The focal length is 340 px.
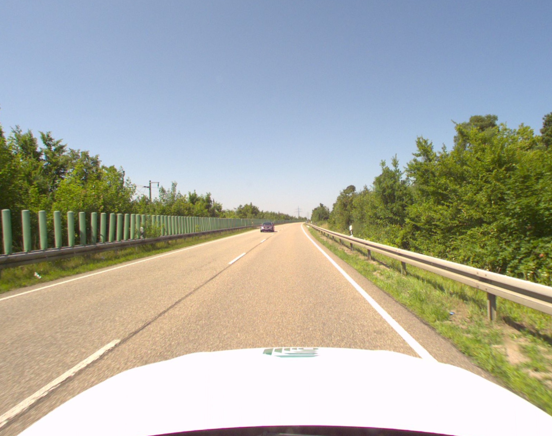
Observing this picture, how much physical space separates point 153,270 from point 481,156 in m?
11.5

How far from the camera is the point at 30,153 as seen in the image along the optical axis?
22654mm

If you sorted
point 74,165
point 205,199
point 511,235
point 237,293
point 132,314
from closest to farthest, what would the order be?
point 132,314 < point 237,293 < point 511,235 < point 74,165 < point 205,199

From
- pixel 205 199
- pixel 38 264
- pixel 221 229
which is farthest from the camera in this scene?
pixel 205 199

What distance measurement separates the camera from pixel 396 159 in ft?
68.2

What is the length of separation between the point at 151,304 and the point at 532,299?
5967mm

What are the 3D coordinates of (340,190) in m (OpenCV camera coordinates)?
(9.29, -3.80, 48.19)

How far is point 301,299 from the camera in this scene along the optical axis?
21.2 feet

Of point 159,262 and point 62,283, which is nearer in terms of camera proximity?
point 62,283

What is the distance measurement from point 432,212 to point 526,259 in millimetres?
6633

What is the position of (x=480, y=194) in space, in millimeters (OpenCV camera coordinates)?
(6871, -776, 11248)

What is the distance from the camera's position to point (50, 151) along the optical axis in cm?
2343

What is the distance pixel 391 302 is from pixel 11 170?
15504 mm

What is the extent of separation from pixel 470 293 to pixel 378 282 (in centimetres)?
199

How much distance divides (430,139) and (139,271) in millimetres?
13285

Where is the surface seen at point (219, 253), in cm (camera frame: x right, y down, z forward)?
(-261, 166, 1614)

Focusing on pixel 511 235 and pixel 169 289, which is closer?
pixel 169 289

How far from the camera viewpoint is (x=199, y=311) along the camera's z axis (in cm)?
590

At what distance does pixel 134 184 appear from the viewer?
24.2 metres

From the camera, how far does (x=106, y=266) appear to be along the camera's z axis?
1223 cm

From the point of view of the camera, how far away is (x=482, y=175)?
11.4 metres

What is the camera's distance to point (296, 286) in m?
7.75

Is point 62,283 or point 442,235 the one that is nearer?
point 62,283
